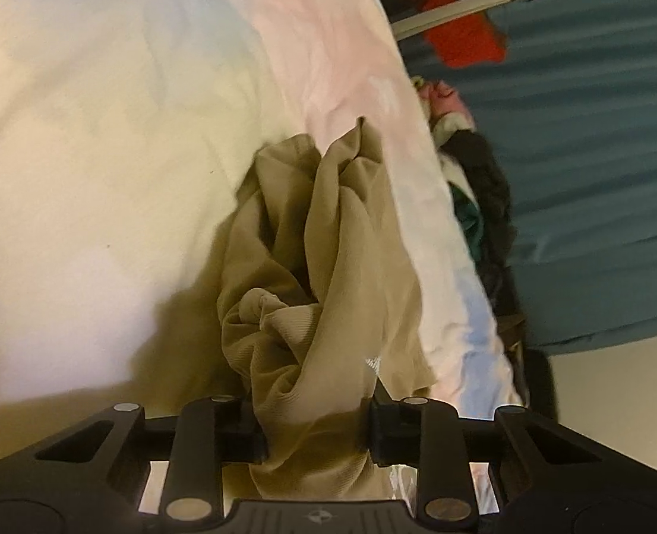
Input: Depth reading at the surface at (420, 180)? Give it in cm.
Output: Looks like 56 cm.
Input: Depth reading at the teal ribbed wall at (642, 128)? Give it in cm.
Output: Looks like 133 cm.
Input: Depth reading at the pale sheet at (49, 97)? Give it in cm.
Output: Looks like 11 cm.
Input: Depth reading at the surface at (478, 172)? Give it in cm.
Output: Looks like 124 cm.
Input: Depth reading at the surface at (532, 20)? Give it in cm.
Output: Looks like 125 cm.
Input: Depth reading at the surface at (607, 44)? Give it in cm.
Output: Looks like 121 cm.
